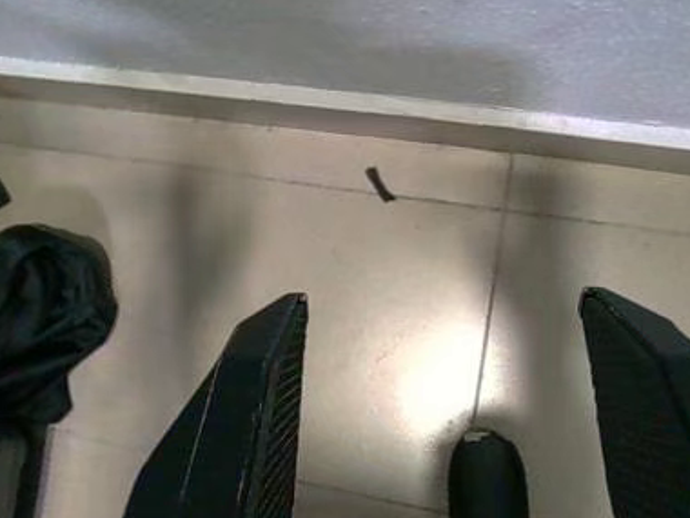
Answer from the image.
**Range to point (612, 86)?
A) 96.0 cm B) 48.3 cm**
B) 48.3 cm

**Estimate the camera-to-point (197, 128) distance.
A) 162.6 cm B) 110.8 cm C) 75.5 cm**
C) 75.5 cm

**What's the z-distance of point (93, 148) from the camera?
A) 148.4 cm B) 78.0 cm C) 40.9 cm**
B) 78.0 cm

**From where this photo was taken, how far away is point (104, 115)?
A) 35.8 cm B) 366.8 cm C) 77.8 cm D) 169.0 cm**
C) 77.8 cm

